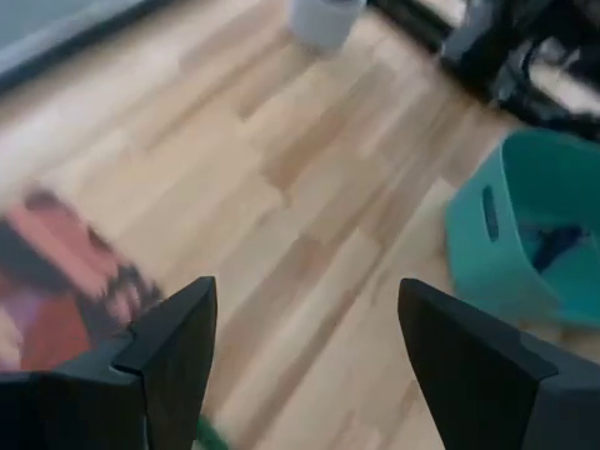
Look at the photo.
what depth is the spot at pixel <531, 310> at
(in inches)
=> 16.1
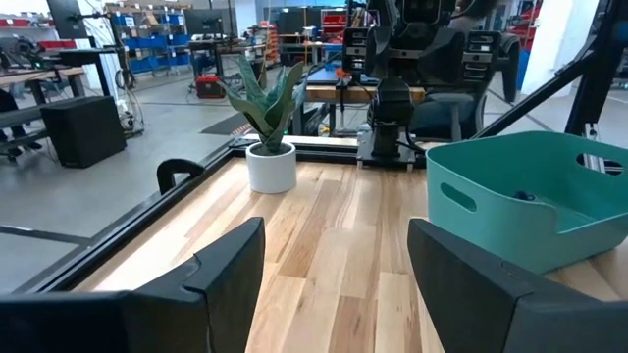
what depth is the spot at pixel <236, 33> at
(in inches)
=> 193.3
